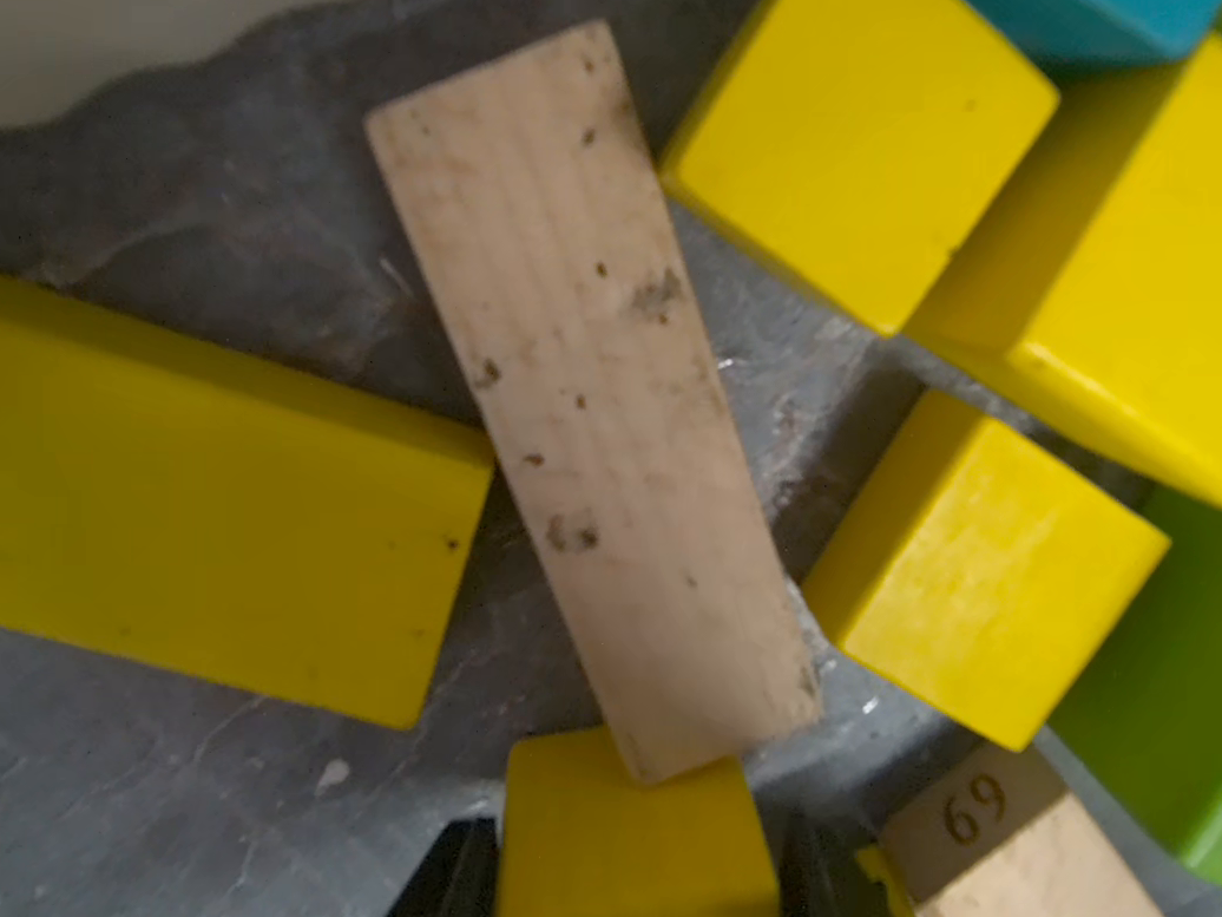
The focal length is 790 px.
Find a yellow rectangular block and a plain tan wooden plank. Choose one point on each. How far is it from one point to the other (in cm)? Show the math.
Yellow rectangular block: at (98, 484), depth: about 7.7 cm
Plain tan wooden plank: at (516, 159), depth: about 7.5 cm
Gap across the image: about 5.0 cm
Depth gap = 7.7 - 7.5 = 0.2 cm
Distance = sqrt(gap across the image^2 + depth gap^2) = sqrt(5.0^2 + 0.2^2) = 5.0 cm
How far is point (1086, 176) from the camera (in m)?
0.068
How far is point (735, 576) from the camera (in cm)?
8.6
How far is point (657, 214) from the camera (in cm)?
7.7
